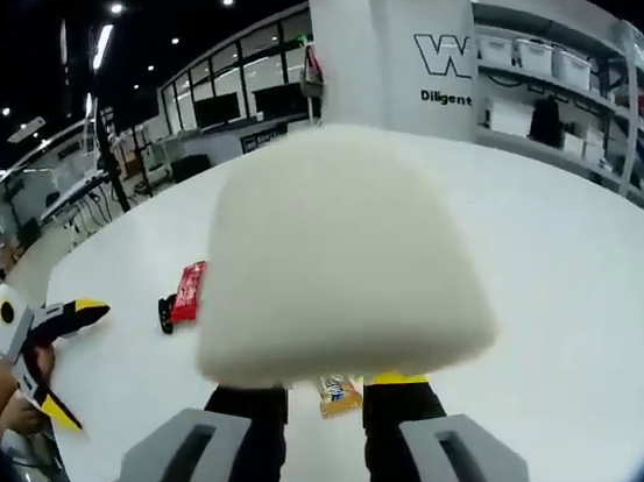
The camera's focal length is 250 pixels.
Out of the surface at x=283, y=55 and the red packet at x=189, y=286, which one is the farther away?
The surface at x=283, y=55.
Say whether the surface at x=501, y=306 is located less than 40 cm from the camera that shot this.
Yes.
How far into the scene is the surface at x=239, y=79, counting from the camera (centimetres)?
338 cm.
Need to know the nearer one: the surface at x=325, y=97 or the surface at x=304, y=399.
The surface at x=304, y=399.
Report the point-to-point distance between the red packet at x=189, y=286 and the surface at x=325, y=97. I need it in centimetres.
263 cm.
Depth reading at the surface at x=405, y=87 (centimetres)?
206 cm.
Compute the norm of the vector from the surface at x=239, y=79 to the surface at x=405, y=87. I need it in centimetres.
288 cm.
